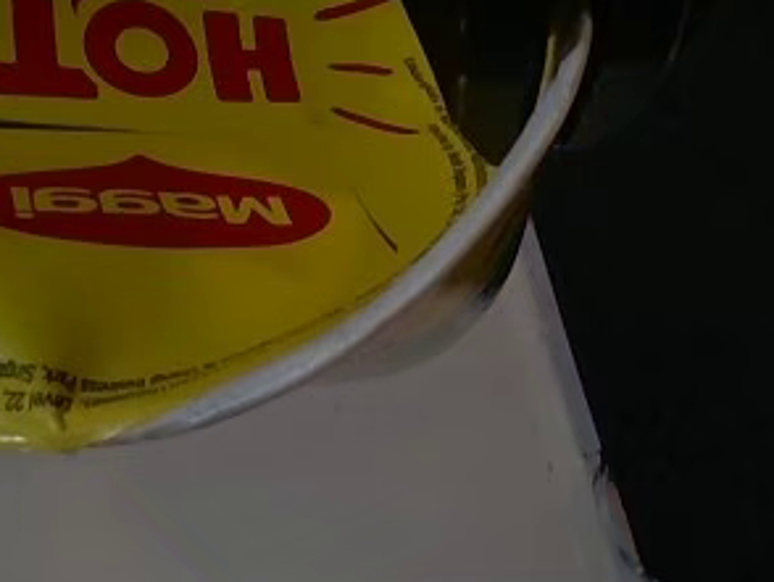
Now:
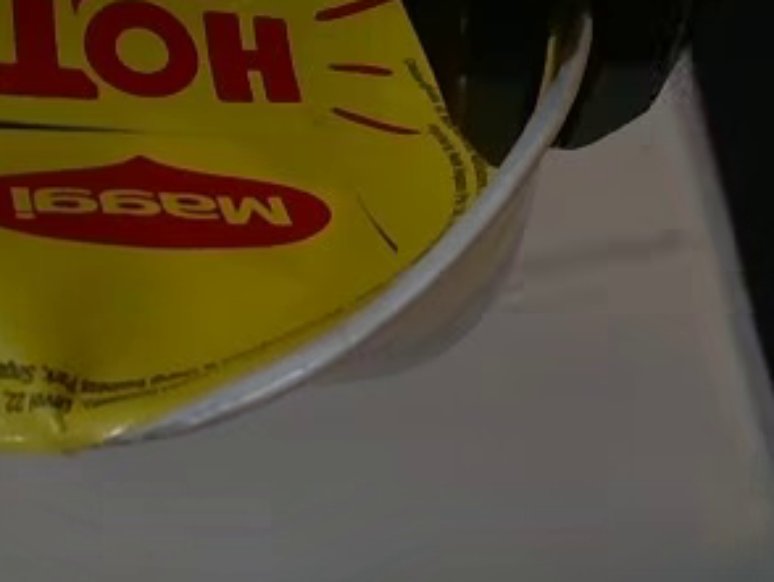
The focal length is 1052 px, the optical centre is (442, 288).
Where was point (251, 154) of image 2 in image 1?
moved
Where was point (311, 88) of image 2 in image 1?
moved
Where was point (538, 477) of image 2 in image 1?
[346, 510]
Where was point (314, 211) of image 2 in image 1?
moved
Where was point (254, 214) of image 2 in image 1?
moved
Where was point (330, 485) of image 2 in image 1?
[151, 534]
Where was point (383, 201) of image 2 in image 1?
moved
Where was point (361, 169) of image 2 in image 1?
moved
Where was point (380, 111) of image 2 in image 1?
moved
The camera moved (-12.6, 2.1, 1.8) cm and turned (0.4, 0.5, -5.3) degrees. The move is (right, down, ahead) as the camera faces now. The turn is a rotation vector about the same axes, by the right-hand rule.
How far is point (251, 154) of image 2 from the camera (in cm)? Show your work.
In image 1: it moved, so can't triangulate
Depth by eye ≈ 12.7 cm
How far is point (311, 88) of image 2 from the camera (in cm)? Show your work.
In image 1: it moved, so can't triangulate
Depth by eye ≈ 13.3 cm
